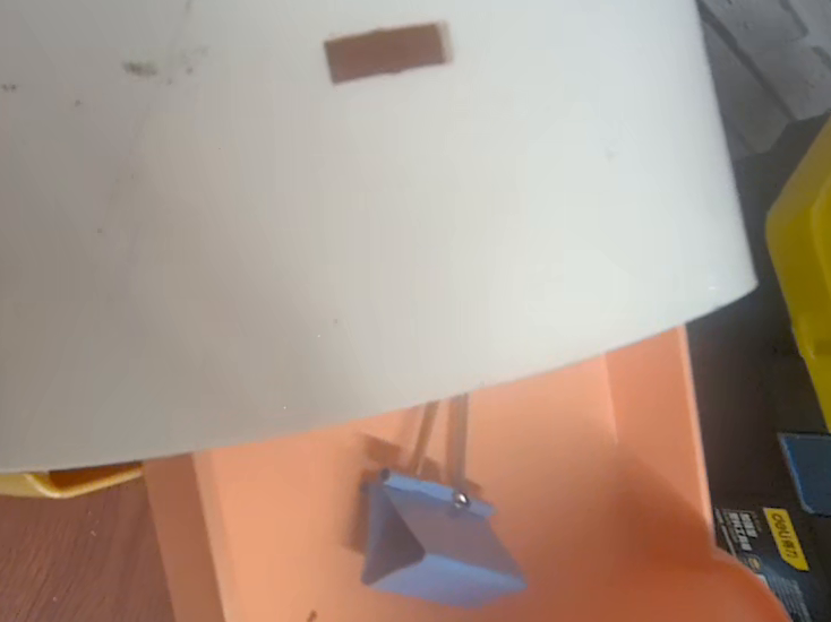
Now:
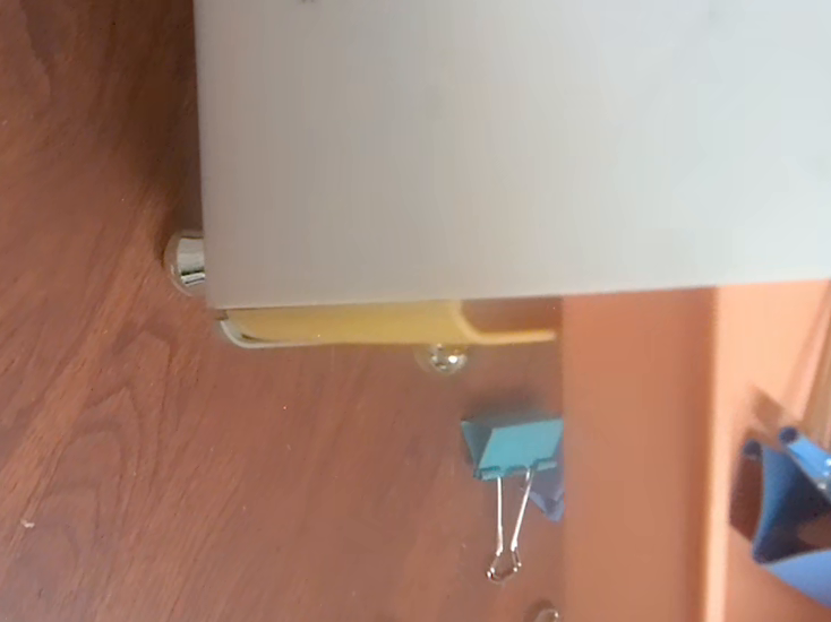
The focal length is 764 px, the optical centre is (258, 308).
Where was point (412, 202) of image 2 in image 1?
out of view
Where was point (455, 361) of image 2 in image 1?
hidden
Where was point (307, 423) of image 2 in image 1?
[109, 508]
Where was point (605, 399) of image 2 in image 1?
[169, 526]
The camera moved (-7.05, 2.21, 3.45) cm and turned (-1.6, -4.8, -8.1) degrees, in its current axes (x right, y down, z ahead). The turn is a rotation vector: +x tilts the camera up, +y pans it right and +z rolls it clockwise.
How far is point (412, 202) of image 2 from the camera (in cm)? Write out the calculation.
Same point in image 1: out of view, so can't triangulate
Estimated depth ~ 13.0 cm
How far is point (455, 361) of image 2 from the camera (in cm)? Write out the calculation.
Same point in image 1: hidden, so can't triangulate
Estimated depth ~ 36.2 cm
